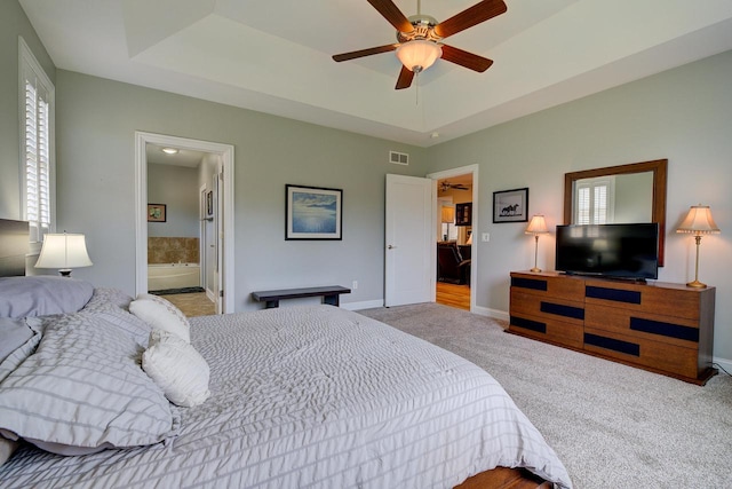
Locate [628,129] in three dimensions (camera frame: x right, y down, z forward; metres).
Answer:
(2.61, -1.14, 3.23)

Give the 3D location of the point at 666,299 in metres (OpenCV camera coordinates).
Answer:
(2.43, 0.44, 2.63)

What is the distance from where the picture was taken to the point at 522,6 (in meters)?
3.02

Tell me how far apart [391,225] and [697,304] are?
3382 millimetres

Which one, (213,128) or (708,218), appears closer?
(708,218)

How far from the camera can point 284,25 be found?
333 cm

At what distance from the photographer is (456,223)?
30.3ft

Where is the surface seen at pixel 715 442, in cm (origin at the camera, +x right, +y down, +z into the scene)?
(191, 108, 178)

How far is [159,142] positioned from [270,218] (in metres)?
1.40

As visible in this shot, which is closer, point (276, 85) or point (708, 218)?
point (708, 218)

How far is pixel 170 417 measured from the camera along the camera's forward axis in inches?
34.3

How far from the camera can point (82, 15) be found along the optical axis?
229 centimetres

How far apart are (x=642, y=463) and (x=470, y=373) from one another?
46.1 inches

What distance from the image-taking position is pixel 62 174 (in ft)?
10.0

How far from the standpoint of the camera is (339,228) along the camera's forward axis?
4.62m

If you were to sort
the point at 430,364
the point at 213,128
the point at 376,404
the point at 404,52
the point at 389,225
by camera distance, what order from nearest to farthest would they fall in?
the point at 376,404 → the point at 430,364 → the point at 404,52 → the point at 213,128 → the point at 389,225

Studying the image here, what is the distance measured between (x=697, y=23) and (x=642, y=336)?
2.43 m

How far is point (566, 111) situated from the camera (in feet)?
12.1

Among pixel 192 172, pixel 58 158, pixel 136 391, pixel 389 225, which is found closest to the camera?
pixel 136 391

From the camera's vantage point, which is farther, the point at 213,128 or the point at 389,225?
the point at 389,225

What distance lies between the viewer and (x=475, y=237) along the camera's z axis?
15.5 feet

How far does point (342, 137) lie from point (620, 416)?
4.15m

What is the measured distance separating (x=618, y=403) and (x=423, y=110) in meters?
3.97
